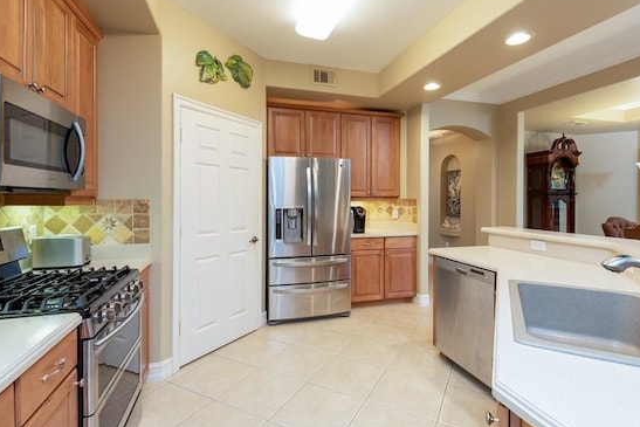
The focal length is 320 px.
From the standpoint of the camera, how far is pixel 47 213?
2231 mm

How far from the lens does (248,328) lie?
3149mm

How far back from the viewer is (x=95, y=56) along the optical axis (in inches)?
86.7

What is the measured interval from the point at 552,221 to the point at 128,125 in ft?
18.6

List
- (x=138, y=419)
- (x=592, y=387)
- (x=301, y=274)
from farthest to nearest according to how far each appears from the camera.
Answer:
(x=301, y=274), (x=138, y=419), (x=592, y=387)

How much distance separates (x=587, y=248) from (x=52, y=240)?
3286 mm

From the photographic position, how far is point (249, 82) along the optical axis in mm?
3059

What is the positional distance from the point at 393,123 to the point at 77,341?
3.81 m

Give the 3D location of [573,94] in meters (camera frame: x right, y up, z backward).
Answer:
(2.95, 1.39, -3.48)

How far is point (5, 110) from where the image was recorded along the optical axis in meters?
1.25

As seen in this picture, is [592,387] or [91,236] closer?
[592,387]

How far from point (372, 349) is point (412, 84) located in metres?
2.63

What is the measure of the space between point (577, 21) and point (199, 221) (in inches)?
121

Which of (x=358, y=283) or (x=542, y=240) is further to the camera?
(x=358, y=283)

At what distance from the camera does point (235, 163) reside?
2.93 m

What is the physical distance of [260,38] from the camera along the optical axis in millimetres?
2913

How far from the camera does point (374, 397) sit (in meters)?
2.14

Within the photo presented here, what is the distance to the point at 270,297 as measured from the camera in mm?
3357

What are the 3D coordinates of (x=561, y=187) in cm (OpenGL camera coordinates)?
(387, 42, -488)

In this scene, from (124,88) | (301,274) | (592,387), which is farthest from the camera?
(301,274)

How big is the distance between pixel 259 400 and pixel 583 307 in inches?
75.8

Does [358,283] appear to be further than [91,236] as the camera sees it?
Yes

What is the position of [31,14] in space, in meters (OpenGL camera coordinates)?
(-1.35, 0.93, -1.50)
